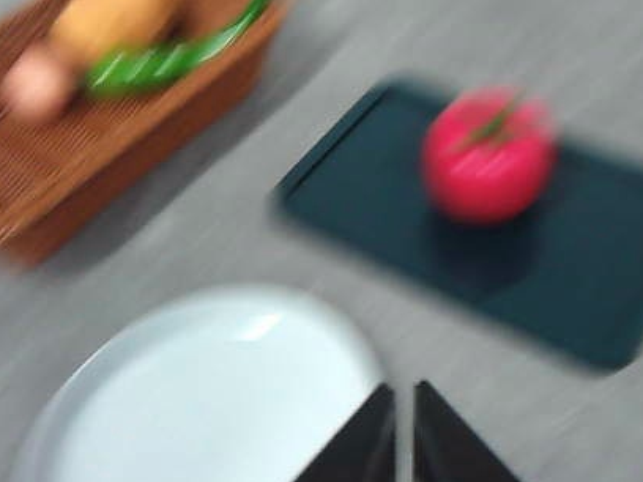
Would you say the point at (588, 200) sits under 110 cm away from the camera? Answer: yes
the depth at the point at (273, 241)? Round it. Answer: about 49 cm
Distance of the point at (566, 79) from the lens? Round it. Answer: about 55 cm
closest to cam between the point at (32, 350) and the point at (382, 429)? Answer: the point at (382, 429)
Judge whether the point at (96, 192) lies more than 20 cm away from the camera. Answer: yes
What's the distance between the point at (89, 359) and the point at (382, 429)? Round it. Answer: about 36 cm
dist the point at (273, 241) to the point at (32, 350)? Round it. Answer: about 16 cm
